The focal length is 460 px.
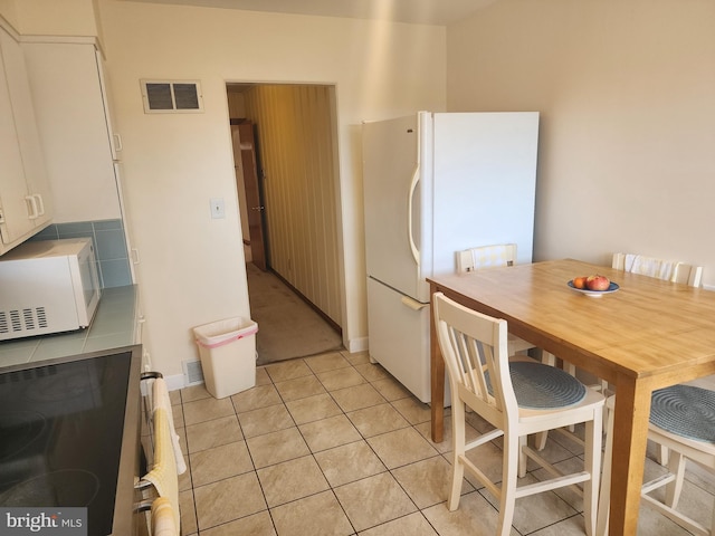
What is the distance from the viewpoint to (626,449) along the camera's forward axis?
1363mm

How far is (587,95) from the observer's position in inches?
95.3

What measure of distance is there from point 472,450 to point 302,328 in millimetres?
2208

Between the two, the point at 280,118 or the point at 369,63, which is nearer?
the point at 369,63

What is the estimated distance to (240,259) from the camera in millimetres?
3232

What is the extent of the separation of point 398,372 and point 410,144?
1.47 metres

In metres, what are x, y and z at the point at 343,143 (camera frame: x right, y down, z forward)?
(-0.10, -0.90, 3.32)

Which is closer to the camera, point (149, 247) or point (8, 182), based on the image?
point (8, 182)

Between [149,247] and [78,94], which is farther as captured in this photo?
[149,247]

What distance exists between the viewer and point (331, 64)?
10.4 feet

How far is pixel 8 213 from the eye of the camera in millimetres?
1518

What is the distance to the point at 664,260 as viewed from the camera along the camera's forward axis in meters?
2.14

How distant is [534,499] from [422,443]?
0.62 m

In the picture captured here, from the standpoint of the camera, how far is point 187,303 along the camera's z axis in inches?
125

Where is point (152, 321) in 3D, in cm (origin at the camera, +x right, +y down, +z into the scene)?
(-139, 36, 311)

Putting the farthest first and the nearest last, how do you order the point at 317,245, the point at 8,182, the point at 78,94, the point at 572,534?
the point at 317,245 > the point at 78,94 > the point at 572,534 > the point at 8,182

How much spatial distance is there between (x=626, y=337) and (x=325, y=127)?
9.30 feet

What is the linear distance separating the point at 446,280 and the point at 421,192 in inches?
20.3

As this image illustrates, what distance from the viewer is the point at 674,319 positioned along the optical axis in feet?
5.31

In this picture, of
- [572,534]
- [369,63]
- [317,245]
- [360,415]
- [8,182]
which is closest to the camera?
[8,182]

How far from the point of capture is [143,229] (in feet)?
9.73

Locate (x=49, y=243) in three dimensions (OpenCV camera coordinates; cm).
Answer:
(-145, -11, 216)

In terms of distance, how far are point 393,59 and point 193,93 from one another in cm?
144
